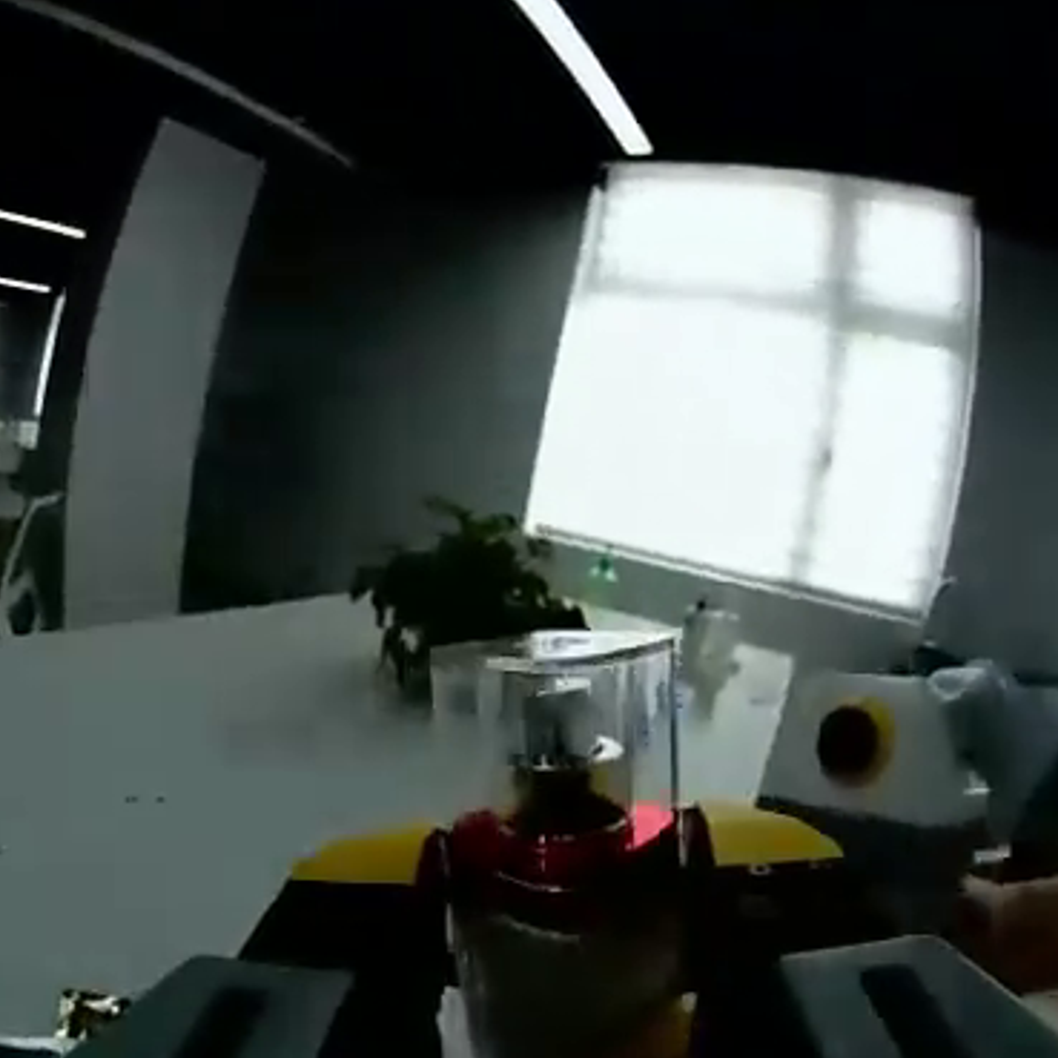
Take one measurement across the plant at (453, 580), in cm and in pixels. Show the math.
Physical size ≈ 37.2 cm
Edge pixels: (373, 608), (550, 548)
Size in pixels = sqrt((550 - 373)^2 + (608 - 548)^2) = 187 px
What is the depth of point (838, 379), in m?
2.21
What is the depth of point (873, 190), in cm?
206.5
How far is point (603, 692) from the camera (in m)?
0.09
